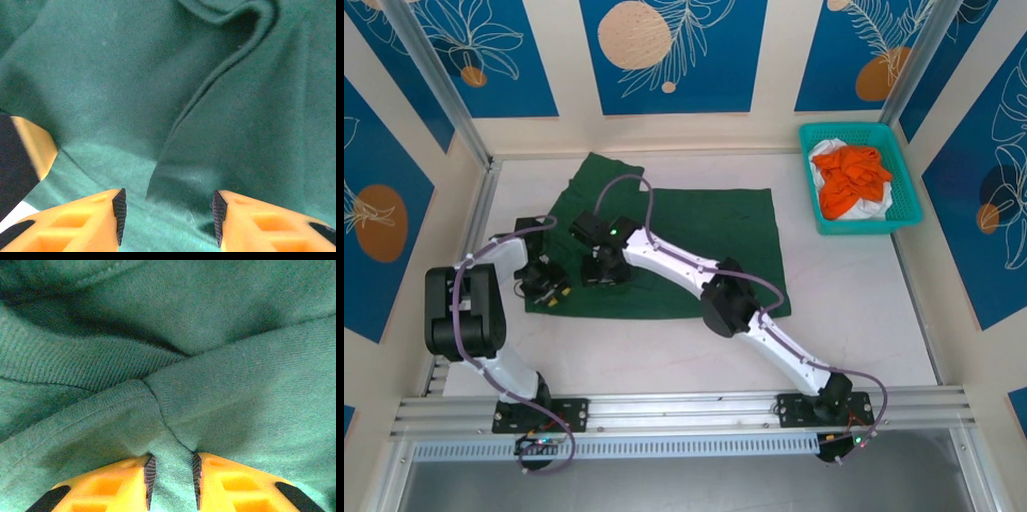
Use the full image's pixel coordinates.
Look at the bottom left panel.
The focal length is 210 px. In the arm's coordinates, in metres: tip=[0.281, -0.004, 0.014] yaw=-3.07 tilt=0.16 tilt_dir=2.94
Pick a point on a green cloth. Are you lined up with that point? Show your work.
Green cloth: at (236, 391)
Spot straight below the gripper: (171, 462)
Offset right in the picture ~ 0.021 m
Offset up in the picture ~ 0.041 m
Picture right, in the arm's axes = (cos(yaw), sin(yaw)) = (cos(-3.07), sin(-3.07)) = (-0.997, -0.072)
Picture up, in the arm's axes = (-sin(yaw), cos(yaw)) = (0.072, -0.997)
Move = offset right * picture right + offset up * picture up = 0.021 * (-0.997, -0.072) + 0.041 * (0.072, -0.997) = (-0.018, -0.042) m
New position = tip + move = (0.281, -0.004) + (-0.018, -0.042) = (0.263, -0.046) m
Length of the move = sqrt((-0.018)**2 + (-0.042)**2) = 0.046 m
Lined up (within 0.02 m)? 0.046 >= 0.02, so no
